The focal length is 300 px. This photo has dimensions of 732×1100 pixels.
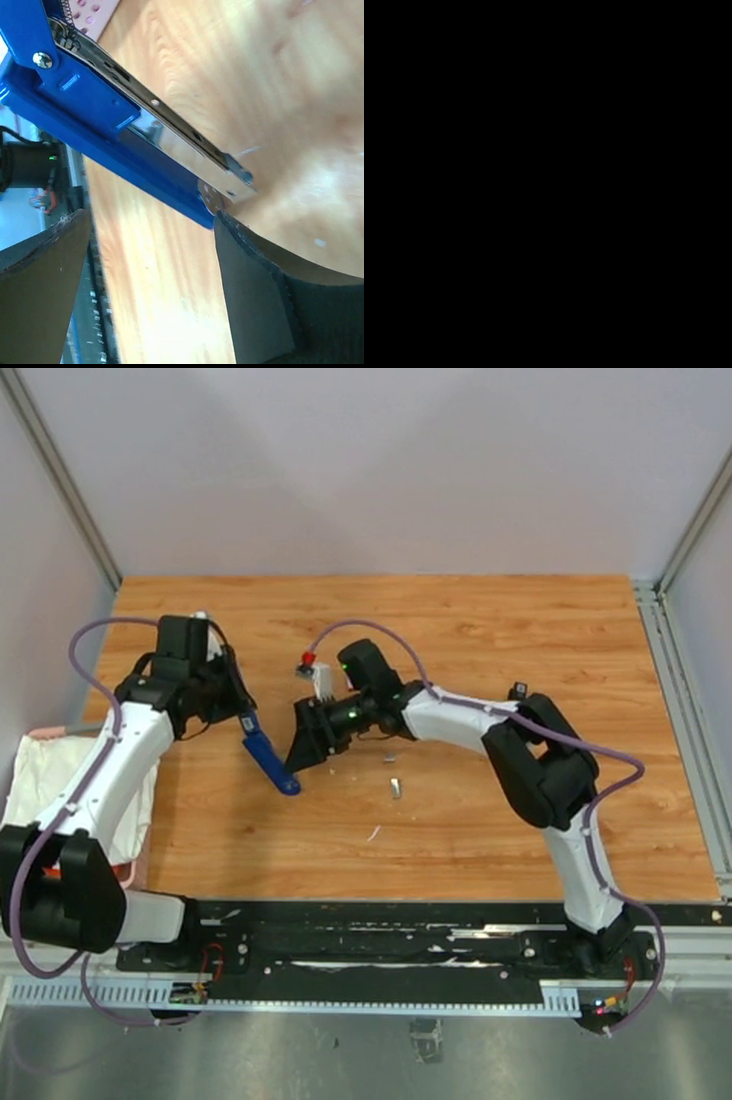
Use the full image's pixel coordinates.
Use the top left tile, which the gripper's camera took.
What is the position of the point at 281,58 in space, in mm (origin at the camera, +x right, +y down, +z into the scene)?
(60, -74, 179)

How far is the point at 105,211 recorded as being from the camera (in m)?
0.32

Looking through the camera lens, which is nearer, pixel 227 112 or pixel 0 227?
pixel 227 112

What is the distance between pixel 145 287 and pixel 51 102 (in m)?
0.21

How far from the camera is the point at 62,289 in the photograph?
0.355 ft

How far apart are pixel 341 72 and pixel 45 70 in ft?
0.47

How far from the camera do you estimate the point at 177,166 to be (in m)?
0.16

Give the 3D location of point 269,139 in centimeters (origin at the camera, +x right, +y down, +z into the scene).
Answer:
(5.4, -2.6, 18.5)

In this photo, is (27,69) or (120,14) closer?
(27,69)

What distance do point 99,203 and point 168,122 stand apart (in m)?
0.23

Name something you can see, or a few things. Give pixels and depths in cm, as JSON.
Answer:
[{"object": "silvery magazine", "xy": [181, 139], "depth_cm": 12.8}]

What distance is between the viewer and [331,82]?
0.523 feet

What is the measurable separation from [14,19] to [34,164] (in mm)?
326

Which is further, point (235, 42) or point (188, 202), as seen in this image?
point (235, 42)

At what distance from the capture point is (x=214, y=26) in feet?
0.71

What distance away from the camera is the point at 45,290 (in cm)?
9.2

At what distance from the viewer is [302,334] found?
0.205 ft

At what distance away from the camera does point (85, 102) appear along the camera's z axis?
0.349 feet
